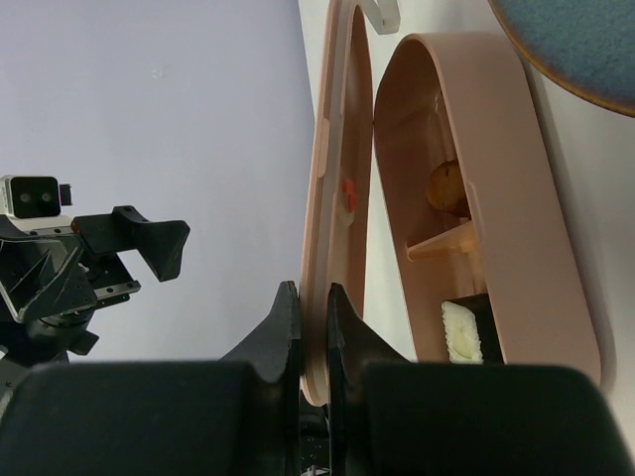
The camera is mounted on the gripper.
Operator: What's the depth to the lunch box seen at (536, 248)?
a) 9.2 inches
b) 5.6 inches
Robot: b
Operator: What's the depth to the lid seen at (335, 198)?
a) 2.9 inches
b) 0.8 inches
c) 5.6 inches
d) 1.5 inches
Robot: c
Operator: What's the depth to the spot at (494, 310)?
a) 40.7 inches
b) 10.5 inches
c) 20.7 inches
d) 5.3 inches
Robot: d
Operator: What's the depth to the spot at (316, 68)?
a) 8.2 inches
b) 4.6 inches
c) 14.5 inches
d) 25.7 inches
Robot: d
